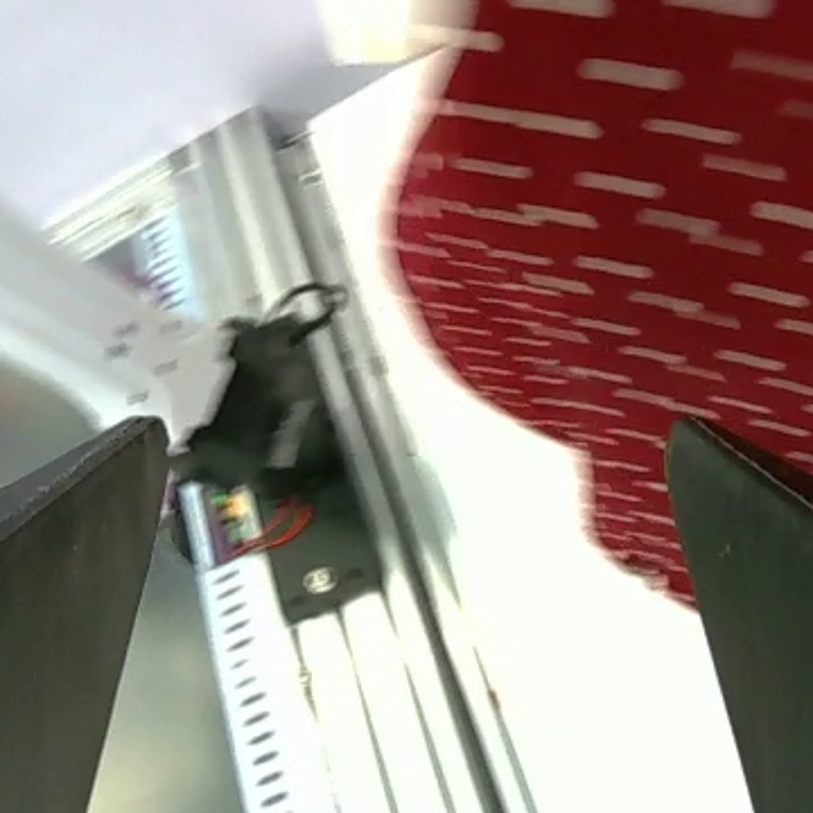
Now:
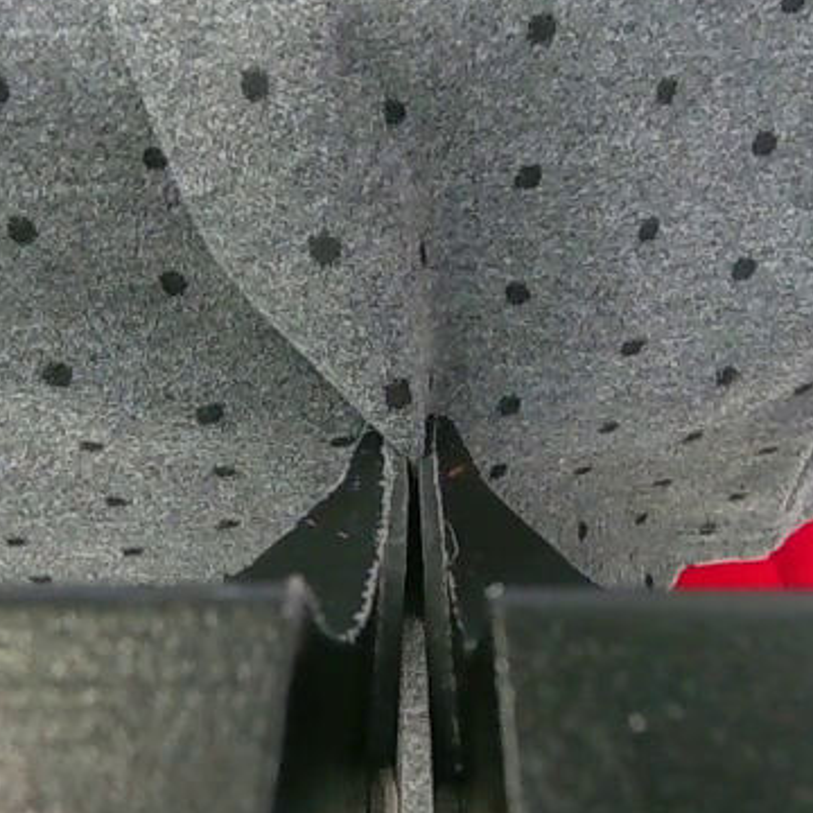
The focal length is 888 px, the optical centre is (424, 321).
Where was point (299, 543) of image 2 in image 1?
on the gripper
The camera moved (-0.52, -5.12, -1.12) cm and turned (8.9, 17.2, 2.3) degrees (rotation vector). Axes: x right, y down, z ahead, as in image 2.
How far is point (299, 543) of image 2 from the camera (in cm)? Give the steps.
Same point in image 1: it moves with the camera, so can't triangulate
Estimated depth: about 9.1 cm
